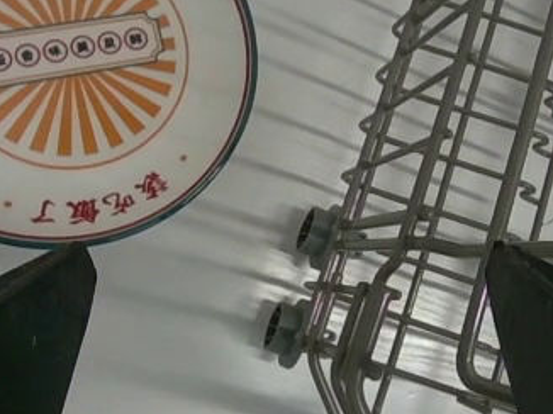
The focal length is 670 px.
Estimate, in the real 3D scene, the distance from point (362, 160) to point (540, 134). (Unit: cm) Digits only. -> 13.8
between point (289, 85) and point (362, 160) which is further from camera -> point (289, 85)
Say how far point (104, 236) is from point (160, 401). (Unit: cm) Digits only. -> 9.0
